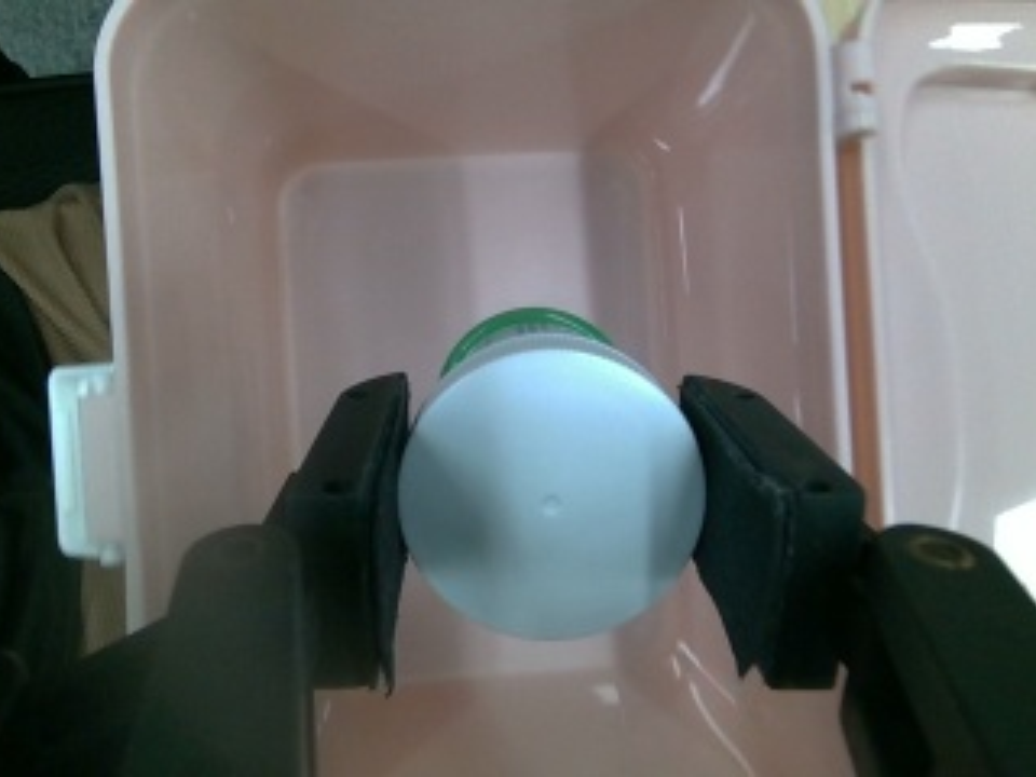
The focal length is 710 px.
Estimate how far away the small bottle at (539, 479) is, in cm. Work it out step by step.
Physical size ≈ 4.0 cm
Endpoints: (440, 380), (658, 598)
Size in the image = √((658 − 440)² + (598 − 380)²) = 308 px
Distance from the camera = focal length × physical size / size in the image = 710 × 4.0 / 308 = 9.2 cm
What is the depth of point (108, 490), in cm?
15.0
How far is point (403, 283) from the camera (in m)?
0.28
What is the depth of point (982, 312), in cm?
19.3
